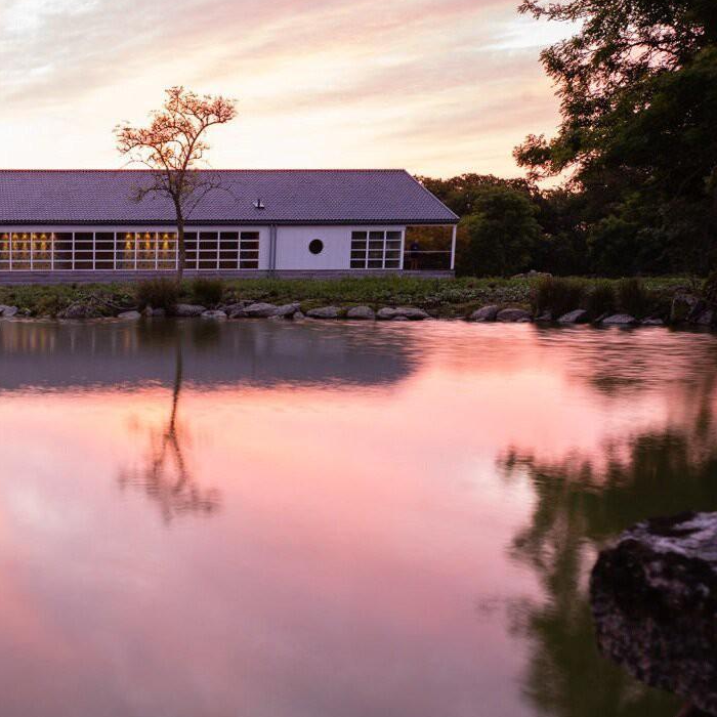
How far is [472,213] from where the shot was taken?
5913 centimetres

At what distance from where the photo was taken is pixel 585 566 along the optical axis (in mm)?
4734

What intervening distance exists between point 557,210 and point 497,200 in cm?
1020

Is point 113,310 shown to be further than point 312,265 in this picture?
No

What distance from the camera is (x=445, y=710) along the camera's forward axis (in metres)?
3.12

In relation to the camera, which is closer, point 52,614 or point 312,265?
point 52,614

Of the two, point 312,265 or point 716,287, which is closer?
point 716,287

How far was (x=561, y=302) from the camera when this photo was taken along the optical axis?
26.1m

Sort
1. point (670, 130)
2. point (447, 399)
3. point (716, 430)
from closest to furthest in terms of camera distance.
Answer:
point (716, 430) < point (447, 399) < point (670, 130)

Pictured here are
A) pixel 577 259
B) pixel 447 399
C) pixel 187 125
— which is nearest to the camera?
pixel 447 399

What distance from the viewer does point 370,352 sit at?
52.8 feet

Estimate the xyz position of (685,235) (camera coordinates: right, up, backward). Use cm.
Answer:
(1625, 610, -4963)

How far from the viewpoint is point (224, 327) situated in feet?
71.5

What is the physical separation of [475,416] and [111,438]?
11.9ft

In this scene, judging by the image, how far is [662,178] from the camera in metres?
28.2

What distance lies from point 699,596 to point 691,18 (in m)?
25.4

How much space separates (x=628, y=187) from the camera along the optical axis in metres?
44.3

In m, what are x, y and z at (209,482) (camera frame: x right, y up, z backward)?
(-0.96, -0.80, -6.24)

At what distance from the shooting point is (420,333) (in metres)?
20.9

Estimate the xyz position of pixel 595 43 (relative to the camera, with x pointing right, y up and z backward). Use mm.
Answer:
(6370, 8453, -27104)

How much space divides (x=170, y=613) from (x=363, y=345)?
44.8ft

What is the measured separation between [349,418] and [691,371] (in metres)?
6.85

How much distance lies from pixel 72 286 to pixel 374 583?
30384 millimetres
